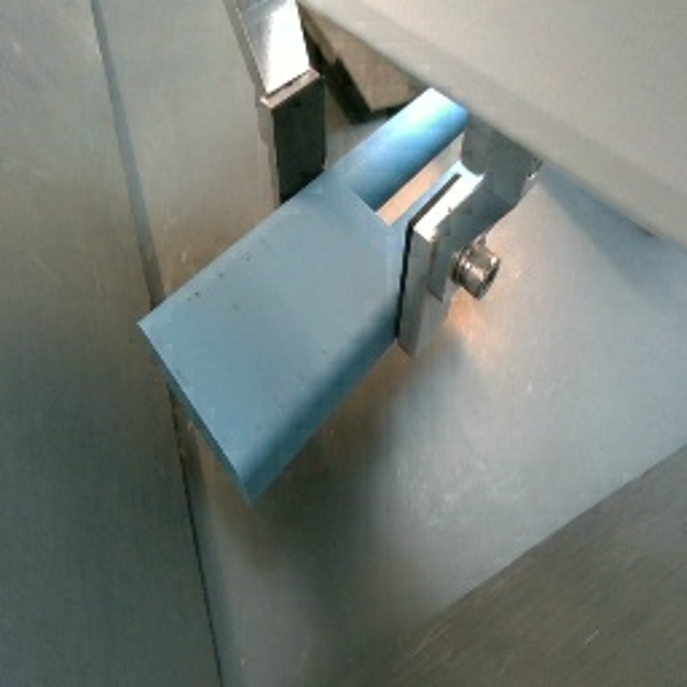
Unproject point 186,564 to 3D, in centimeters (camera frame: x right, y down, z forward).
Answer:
(-4.7, 5.3, 13.2)

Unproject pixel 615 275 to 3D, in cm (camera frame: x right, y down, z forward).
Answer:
(14.7, -2.7, 21.8)

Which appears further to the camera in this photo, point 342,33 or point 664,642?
point 342,33

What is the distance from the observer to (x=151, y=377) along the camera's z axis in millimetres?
160

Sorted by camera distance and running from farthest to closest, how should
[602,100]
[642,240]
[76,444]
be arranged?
[642,240] → [76,444] → [602,100]

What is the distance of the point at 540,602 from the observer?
0.407ft

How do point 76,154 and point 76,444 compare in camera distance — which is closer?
point 76,444

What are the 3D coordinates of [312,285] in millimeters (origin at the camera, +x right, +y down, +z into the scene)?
(-8, -14, 138)

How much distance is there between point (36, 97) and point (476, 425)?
231 mm

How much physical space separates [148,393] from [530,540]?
0.482 feet

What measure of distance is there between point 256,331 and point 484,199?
0.238ft

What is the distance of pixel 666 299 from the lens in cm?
21.1

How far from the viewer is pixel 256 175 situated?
239mm

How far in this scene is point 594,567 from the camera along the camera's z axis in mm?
128

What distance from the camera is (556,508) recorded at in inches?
6.25

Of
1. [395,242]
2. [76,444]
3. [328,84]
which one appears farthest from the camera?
[328,84]

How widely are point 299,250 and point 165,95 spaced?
0.19 meters

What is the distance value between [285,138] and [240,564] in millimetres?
113

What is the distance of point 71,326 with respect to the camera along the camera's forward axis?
145 mm

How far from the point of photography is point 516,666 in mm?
109

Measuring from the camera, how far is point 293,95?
0.14 meters

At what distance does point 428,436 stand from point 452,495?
0.02 meters

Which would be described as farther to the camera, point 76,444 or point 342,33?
point 342,33
